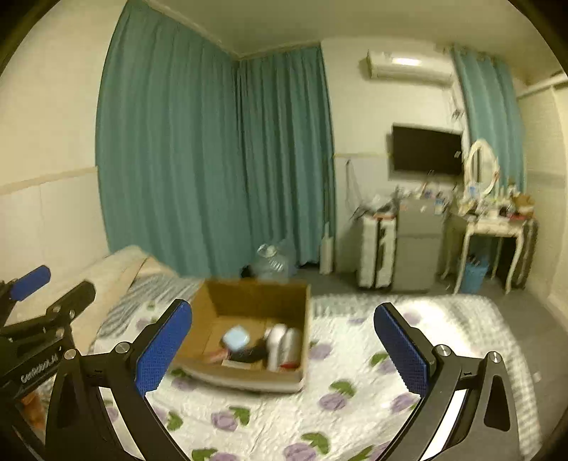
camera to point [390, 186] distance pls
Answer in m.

1.8 meters.

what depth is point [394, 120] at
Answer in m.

1.6 meters.

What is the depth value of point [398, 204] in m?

1.5 meters.

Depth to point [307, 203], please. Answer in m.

2.2 meters.

